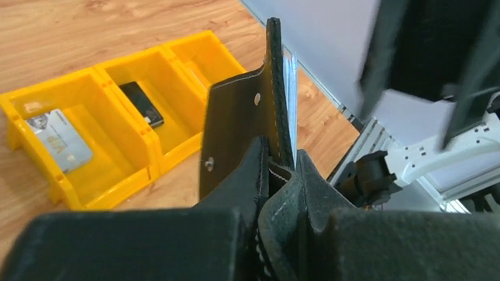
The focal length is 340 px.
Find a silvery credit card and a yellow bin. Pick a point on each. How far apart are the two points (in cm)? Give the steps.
Silvery credit card: at (69, 150), depth ≈ 44.8 cm
Yellow bin: at (101, 184), depth ≈ 46.6 cm
Gap in the image plane ≈ 6.0 cm
Depth gap = 46.6 − 44.8 = 1.8 cm
Distance = √(gap in the image plane² + depth gap²) = √(6.0² + 1.8²) = 6.3 cm
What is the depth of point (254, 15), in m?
0.933
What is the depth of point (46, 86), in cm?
42.2
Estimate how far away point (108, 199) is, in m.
0.426
